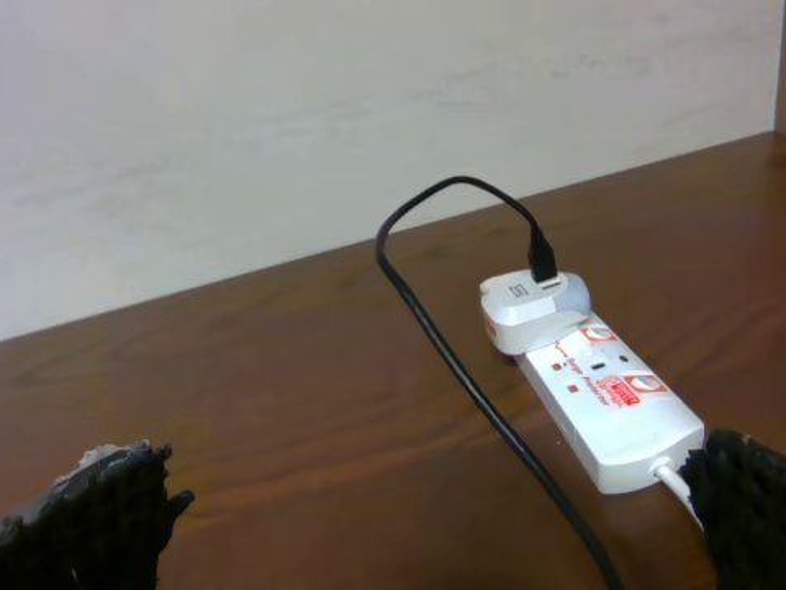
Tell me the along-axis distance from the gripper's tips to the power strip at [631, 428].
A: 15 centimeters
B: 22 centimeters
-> A
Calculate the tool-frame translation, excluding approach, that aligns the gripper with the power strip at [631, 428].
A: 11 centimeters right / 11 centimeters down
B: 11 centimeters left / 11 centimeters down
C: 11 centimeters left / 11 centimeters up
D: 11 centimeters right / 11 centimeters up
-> A
